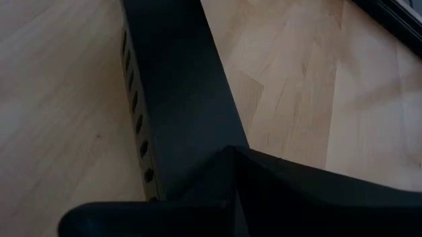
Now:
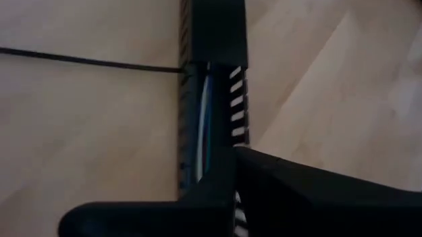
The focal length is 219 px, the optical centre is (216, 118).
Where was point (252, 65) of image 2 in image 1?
hidden
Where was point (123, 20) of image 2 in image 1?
[60, 186]
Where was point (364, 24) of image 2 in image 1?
[357, 69]
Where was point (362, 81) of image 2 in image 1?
[379, 138]
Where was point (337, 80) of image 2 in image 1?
[358, 149]
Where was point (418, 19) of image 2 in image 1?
[394, 47]
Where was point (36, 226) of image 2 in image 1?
out of view
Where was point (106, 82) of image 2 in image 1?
out of view
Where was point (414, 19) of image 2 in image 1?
[391, 48]
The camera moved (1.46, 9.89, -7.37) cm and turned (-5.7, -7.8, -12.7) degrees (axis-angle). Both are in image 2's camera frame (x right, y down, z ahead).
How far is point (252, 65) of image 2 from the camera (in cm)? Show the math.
In image 1: hidden, so can't triangulate
Estimated depth ~ 24.5 cm
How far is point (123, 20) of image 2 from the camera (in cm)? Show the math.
In image 1: (60, 186)
Lens distortion: small
With the camera's turn undone = (60, 186) rotated by (5.7, 7.8, 12.7) degrees = (96, 129)
Shift in y = 129 - 20 = 109 px
Pixels from centre = 129 - 118 = 11 px
Depth = (focal length * move down - pixels from centre * move ahead) / shift = (219 * 9.89 - 11 * (-7.37)) / 109 = (2165.91 - (-81.07)) / 109 = 2246.98 / 109 = 20.6 cm
